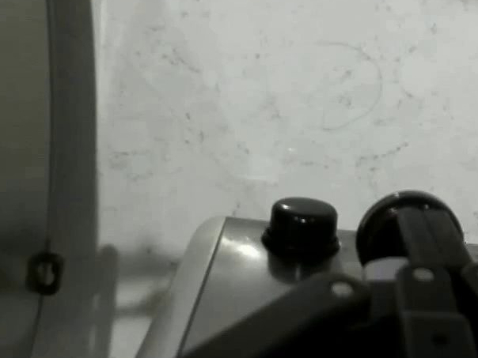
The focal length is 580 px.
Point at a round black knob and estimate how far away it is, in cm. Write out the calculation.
Location: (301, 239)
Opposite edges: (265, 230), (335, 230)
Apparent size = 335 - 265 = 70 px
True size ≈ 2.6 cm
Depth = focal length · true size / apparent size = 580 · 2.6 / 70 = 21.5 cm
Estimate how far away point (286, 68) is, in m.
0.251
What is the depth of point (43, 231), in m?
0.219
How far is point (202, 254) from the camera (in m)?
0.206
